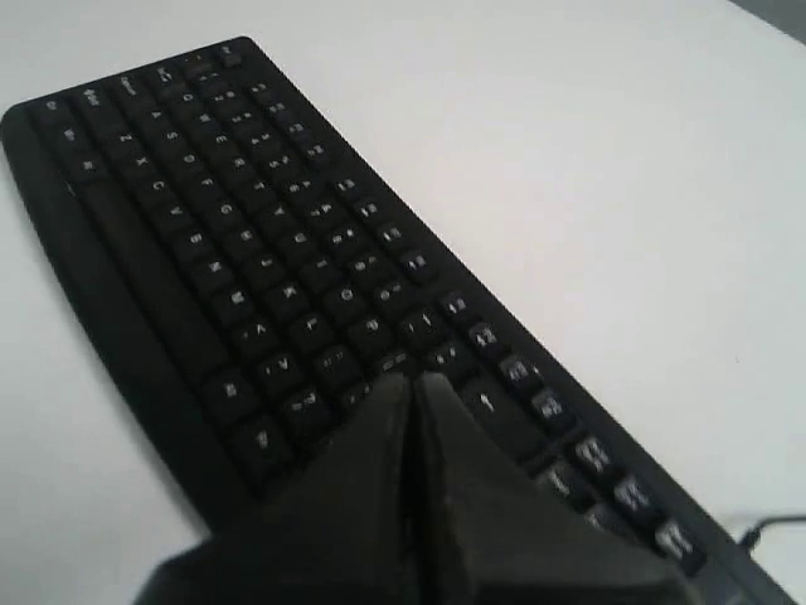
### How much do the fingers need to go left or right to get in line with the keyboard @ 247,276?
It comes to 6.5 cm left.

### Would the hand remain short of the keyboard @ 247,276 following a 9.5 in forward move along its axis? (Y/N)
N

